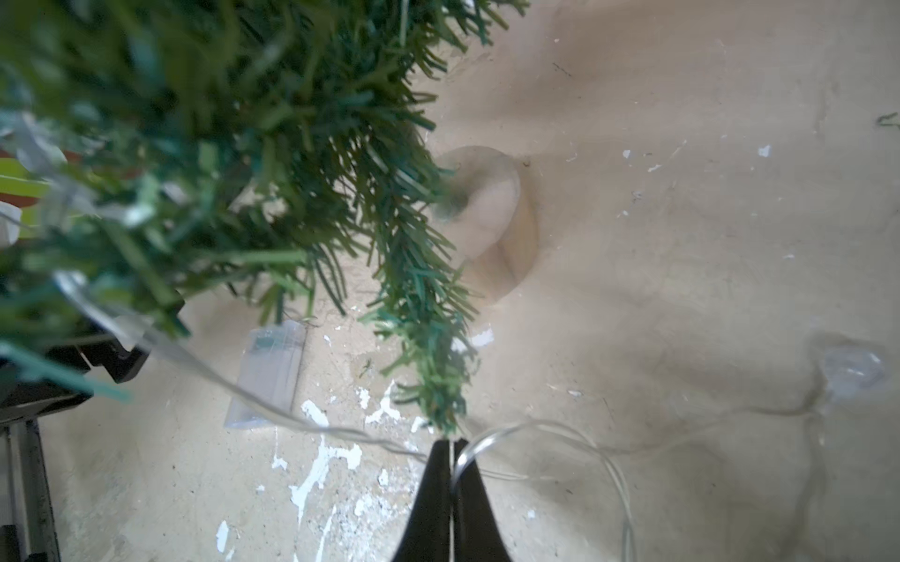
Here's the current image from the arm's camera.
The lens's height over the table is 8 inches.
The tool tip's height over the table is 4 inches.
